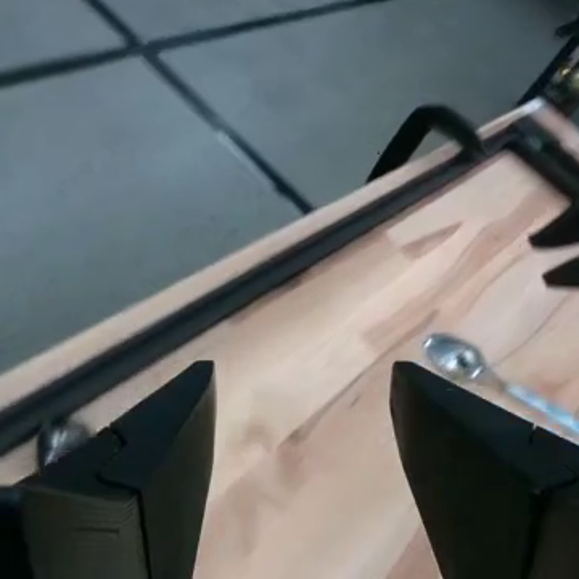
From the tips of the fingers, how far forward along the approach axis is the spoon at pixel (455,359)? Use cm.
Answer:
About 30.0 cm
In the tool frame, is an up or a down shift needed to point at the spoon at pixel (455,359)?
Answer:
Down
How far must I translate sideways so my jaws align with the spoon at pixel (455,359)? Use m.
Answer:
0.158 m right
